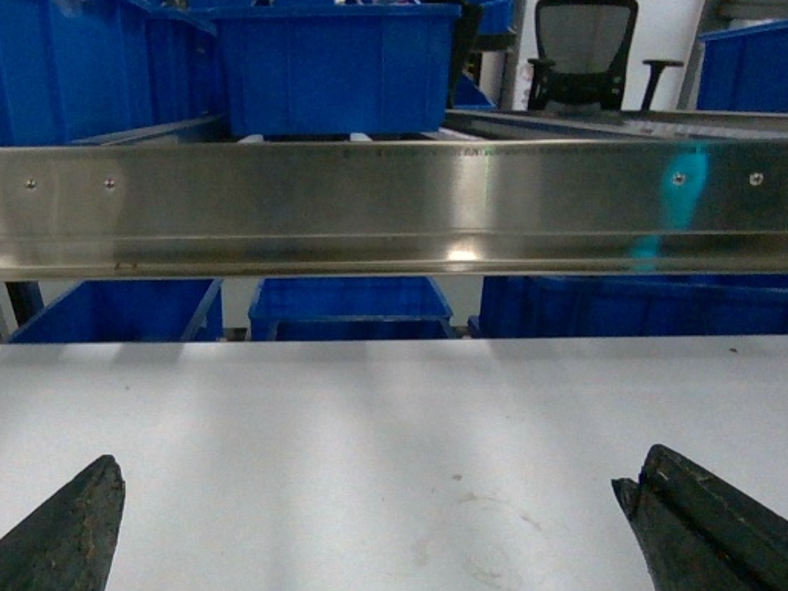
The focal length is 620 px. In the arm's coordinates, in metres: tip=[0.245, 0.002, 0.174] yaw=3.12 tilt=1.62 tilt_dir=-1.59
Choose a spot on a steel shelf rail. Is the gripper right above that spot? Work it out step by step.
Steel shelf rail: at (315, 210)
Going straight down, the gripper lands: below the picture
Gap right in the picture ≈ -0.019 m
Gap up in the picture ≈ 0.370 m
Picture right, in the arm's axes = (cos(yaw), sin(yaw)) = (cos(3.12), sin(3.12)) = (-1.000, 0.022)
Picture up, in the arm's axes = (-sin(yaw), cos(yaw)) = (-0.022, -1.000)
Move = gap right × picture right + gap up × picture up = -0.019 × (-1.000, 0.022) + 0.370 × (-0.022, -1.000) = (0.011, -0.370) m
Goal = tip + move = (0.245, 0.002) + (0.011, -0.370) = (0.256, -0.368) m
Length of the move = √(0.011² + (-0.370)²) = 0.370 m
Lined up (within 0.02 m)? 0.370 ≥ 0.02, so no
